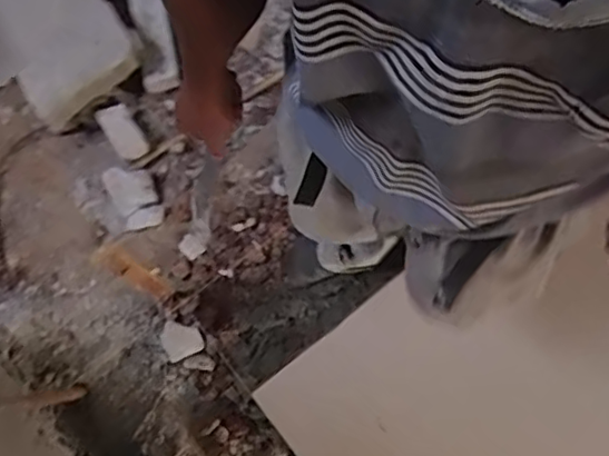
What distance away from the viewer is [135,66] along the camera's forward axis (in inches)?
57.09

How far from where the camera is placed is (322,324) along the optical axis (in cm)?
133.9

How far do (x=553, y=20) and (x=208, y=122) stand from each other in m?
0.504

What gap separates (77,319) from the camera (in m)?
1.400

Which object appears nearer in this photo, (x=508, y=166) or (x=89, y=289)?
(x=508, y=166)

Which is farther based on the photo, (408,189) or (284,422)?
(284,422)

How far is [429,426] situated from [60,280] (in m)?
0.836

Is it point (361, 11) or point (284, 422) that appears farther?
point (284, 422)

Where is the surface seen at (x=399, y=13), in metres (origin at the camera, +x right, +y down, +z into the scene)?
(0.049, -0.110, 0.341)

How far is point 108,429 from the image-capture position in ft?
4.413

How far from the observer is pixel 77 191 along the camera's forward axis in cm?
150.3

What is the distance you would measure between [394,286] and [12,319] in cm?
78.8

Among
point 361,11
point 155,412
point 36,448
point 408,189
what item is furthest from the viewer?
point 155,412

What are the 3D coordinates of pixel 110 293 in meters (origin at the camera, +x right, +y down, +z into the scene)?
(-0.413, 0.139, 1.417)

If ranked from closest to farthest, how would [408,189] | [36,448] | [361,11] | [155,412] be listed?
[361,11] → [408,189] → [36,448] → [155,412]

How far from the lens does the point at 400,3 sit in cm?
33.4

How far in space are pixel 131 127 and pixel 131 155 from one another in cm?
6.2

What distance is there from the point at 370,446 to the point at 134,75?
37.03 inches

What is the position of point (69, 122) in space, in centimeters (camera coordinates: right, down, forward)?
(-52.4, -23.5, 148.4)

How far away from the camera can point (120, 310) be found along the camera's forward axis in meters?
1.409

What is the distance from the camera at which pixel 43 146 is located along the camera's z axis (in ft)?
4.946

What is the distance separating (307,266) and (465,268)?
663mm

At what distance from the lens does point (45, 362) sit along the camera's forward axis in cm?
137.6
